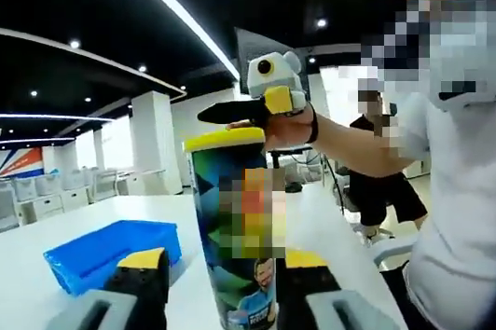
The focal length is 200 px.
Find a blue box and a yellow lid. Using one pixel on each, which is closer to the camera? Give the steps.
Blue box: pixel (81, 263), depth ≈ 26.1 cm
Yellow lid: pixel (241, 135), depth ≈ 13.3 cm
Depths: 13.3 < 26.1
Closer to the camera: yellow lid
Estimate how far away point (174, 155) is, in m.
4.797
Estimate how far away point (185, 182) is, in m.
5.030
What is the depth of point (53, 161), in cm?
473.0
